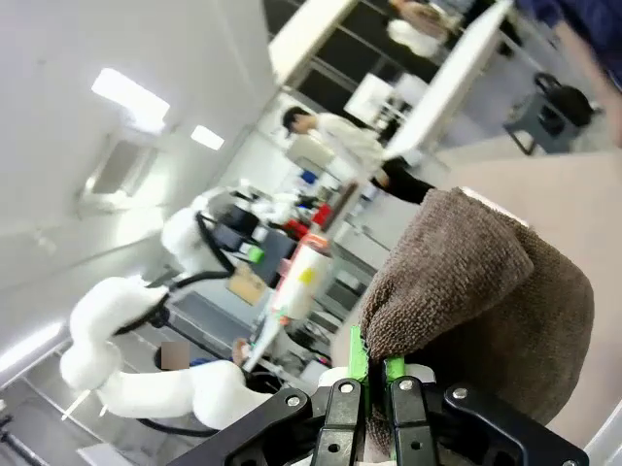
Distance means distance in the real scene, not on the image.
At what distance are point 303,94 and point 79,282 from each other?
4.22 metres

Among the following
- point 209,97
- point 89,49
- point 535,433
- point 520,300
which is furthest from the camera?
point 209,97

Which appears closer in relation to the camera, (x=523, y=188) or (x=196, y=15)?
(x=523, y=188)

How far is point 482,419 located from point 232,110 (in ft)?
14.42

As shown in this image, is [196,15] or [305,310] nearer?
[305,310]

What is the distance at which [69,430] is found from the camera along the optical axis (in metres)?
2.31

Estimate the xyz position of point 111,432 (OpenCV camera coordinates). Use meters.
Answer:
(-1.811, 1.759, 2.631)

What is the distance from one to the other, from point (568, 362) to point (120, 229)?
12.223 ft

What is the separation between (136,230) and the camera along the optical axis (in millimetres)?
3622

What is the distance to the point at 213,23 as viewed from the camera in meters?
2.42

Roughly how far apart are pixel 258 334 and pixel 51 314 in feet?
6.64

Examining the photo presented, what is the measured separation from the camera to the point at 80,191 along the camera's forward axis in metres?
2.28

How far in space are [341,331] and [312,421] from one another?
32.45 inches

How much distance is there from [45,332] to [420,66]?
20.409 feet

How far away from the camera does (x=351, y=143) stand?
6.870 feet

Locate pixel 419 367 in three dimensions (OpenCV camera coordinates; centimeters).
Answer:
(3.8, 4.1, 10.9)

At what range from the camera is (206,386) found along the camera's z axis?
0.67 metres

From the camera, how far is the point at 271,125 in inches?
203.19

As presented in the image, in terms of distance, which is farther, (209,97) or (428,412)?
(209,97)

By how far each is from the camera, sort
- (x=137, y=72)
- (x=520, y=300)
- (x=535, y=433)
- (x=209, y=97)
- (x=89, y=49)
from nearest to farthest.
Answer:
(x=535, y=433)
(x=520, y=300)
(x=89, y=49)
(x=137, y=72)
(x=209, y=97)

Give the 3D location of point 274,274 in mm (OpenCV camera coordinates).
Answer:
(-48, 47, 538)

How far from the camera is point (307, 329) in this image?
221.6 centimetres

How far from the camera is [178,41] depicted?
2217mm
